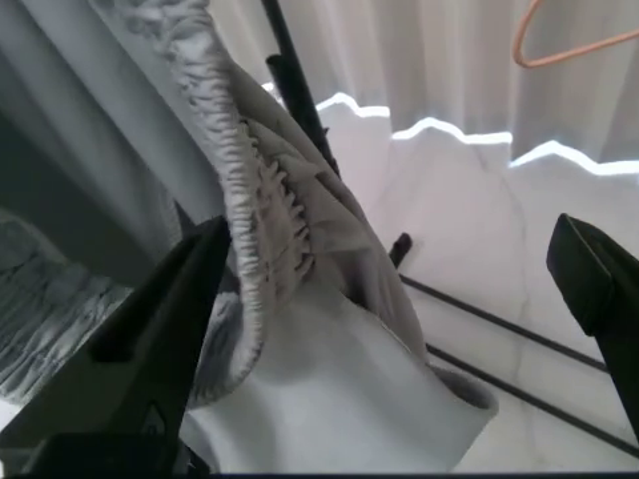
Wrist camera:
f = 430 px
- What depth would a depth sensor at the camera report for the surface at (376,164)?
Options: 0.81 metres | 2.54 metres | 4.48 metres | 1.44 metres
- 1.44 metres
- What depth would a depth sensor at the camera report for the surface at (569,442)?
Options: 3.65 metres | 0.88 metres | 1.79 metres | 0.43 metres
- 0.88 metres
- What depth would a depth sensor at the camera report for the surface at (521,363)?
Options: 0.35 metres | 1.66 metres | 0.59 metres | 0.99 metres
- 0.99 metres
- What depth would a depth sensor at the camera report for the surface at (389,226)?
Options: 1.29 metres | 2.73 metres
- 1.29 metres
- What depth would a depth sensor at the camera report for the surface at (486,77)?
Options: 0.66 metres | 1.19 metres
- 1.19 metres
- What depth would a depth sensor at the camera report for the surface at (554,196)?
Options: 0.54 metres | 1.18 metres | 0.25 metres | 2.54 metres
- 1.18 metres
